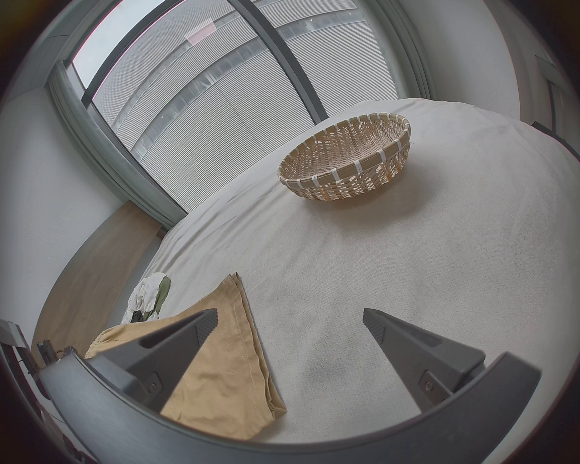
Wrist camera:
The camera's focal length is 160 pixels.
the spot at <170, 210> distance to camera (centimetres):
113.3
camera-to-spot at <219, 330> distance (centimetres):
21.5
camera depth of the spot at <153, 311> (centimetres):
39.2
depth of the spot at <259, 334> (centimetres):
18.8
greater camera distance (the spot at <361, 343>, the spot at <303, 187>):
spot at <303, 187>
estimated depth of the spot at <230, 292> (centimetres):
25.5
true distance the spot at <230, 292> to the spot at <259, 334> (centimetres):
9.7
Euclidean distance the spot at <170, 210> to the spot at <153, 311> (centimetres):
103.0
